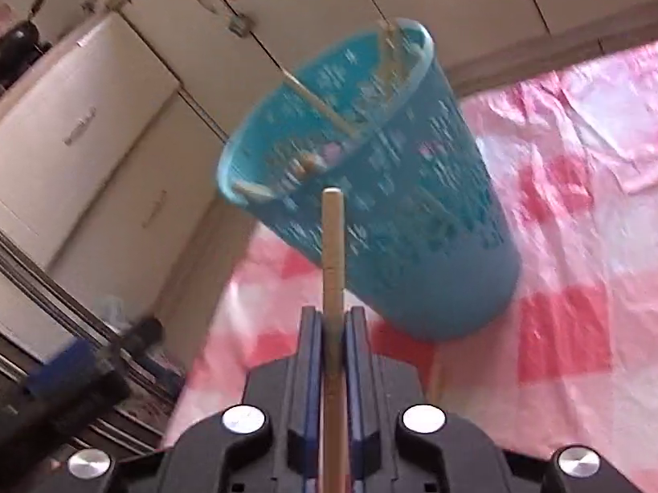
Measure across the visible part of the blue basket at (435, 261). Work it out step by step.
Physical span ≈ 18.5 cm
Edge pixels: (305, 67), (420, 338)
Apparent span = √((420 - 305)² + (338 - 67)²) = 294 px
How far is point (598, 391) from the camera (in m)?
0.214
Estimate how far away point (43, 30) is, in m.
1.709
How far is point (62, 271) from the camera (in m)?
1.119
